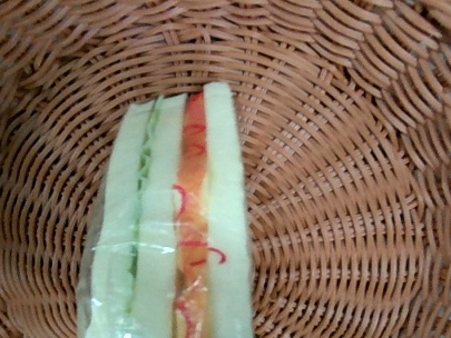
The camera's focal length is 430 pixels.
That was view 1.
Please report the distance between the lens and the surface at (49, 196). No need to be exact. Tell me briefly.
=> Depth: 22 cm.
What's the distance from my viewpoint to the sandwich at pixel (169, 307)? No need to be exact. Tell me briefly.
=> 12 cm or so.
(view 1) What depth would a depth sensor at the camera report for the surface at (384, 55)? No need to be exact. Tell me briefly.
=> Roughly 18 cm from the viewpoint.
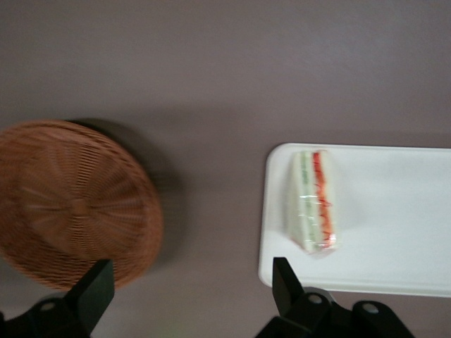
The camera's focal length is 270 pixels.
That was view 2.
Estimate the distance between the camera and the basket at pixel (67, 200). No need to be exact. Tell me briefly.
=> Looks like 46 cm.
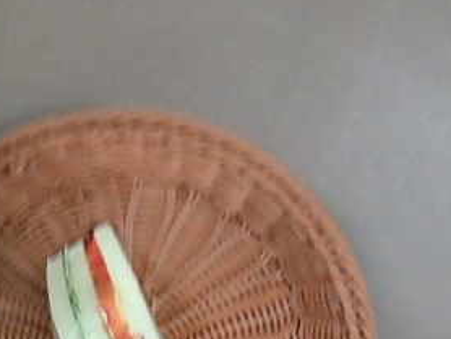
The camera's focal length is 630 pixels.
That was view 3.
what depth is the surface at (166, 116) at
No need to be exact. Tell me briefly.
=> 35 cm.
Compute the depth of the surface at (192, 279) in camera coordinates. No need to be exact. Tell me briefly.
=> Depth: 40 cm.
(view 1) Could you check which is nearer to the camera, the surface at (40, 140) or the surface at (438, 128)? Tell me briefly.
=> The surface at (438, 128) is nearer the lens.
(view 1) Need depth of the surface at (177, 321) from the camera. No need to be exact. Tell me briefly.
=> Close to 12 cm.
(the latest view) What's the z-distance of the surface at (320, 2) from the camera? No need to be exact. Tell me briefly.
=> Somewhere near 40 cm.
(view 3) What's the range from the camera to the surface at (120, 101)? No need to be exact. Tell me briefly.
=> Depth: 40 cm.
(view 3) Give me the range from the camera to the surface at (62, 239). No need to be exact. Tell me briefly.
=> Roughly 39 cm.
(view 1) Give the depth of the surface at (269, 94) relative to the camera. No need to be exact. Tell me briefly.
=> The camera is 20 cm from the surface at (269, 94).
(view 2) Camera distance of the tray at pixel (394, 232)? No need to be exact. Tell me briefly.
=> It's roughly 44 cm from the lens.
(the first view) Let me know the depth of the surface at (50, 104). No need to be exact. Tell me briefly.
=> I'd estimate 21 cm.
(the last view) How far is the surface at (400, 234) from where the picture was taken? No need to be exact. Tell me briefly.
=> I'd say 41 cm.
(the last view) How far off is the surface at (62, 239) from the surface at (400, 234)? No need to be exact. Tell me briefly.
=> I'd say 22 cm.
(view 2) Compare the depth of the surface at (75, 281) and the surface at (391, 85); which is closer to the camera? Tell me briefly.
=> The surface at (391, 85) is nearer the lens.
